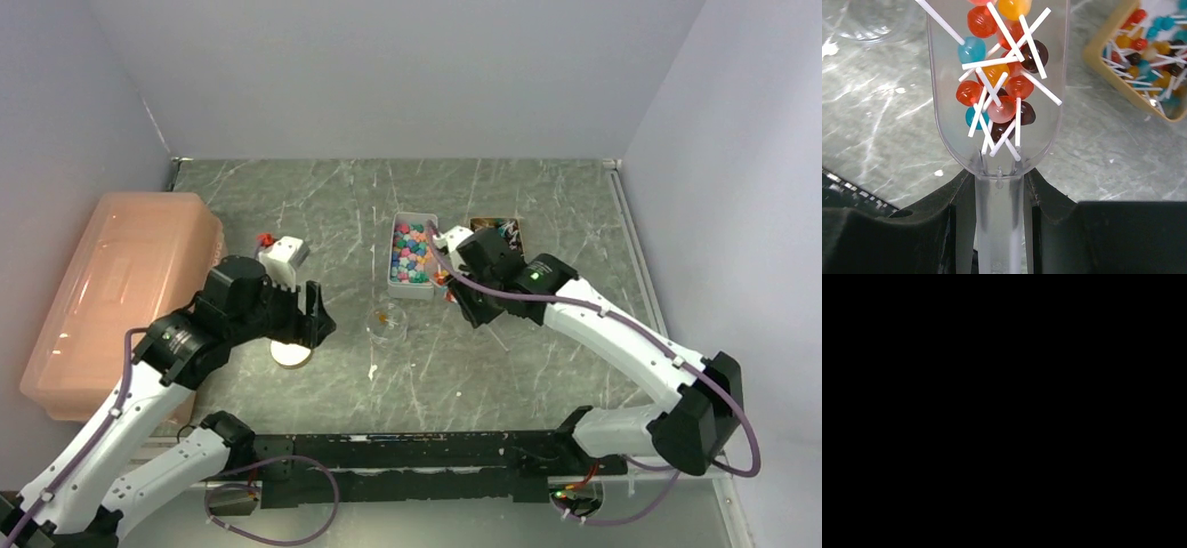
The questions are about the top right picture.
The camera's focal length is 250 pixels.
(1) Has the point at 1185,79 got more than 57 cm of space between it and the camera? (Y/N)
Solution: N
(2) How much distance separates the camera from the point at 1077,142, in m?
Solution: 0.302 m
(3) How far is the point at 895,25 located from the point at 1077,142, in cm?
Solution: 23.9 cm
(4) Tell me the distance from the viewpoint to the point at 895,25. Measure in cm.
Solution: 25.4 cm
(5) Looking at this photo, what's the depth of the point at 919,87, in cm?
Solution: 27.4 cm
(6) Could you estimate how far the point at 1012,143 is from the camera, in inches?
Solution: 4.8 in
